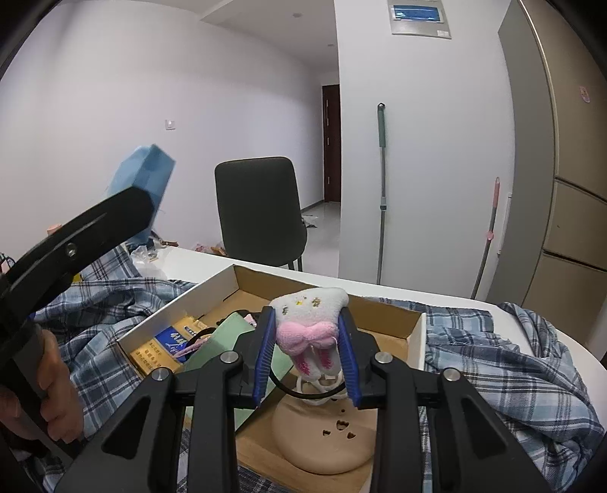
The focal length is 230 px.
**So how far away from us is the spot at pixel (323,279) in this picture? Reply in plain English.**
Approximately 35.0 centimetres.

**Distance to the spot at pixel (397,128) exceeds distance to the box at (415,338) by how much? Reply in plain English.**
Close to 80.5 centimetres.

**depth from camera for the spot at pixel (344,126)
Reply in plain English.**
Roughly 111.8 centimetres.

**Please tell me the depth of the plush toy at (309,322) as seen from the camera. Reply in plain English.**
11.2 centimetres.

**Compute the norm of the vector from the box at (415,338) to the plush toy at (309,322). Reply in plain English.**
Around 13.4 centimetres.

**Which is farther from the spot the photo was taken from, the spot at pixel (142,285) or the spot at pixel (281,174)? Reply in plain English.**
That would be the spot at pixel (281,174).

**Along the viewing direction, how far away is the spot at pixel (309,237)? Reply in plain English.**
Looks like 274.1 centimetres.

